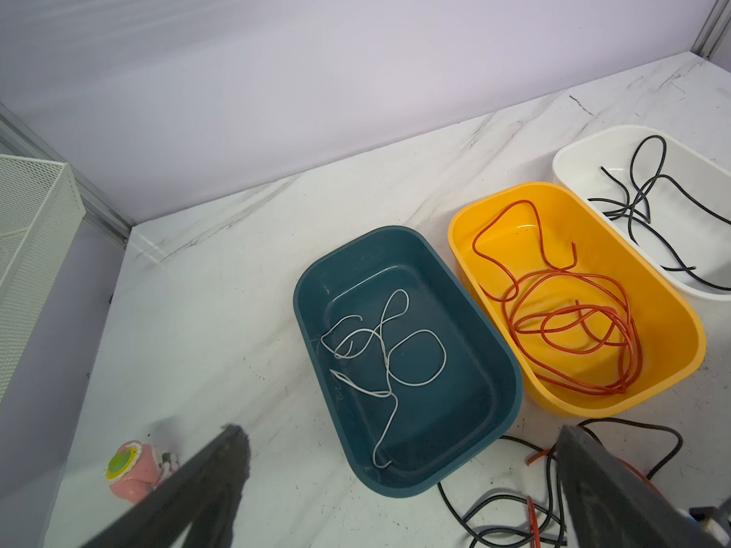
When the orange tray near (686, 327) is moved to the teal tray near (307, 304), does it go right or left in the photo? -> left
Picture the gripper moving 30 cm forward the way it points: would its fingertips end up short of the teal tray near (307, 304)? -> no
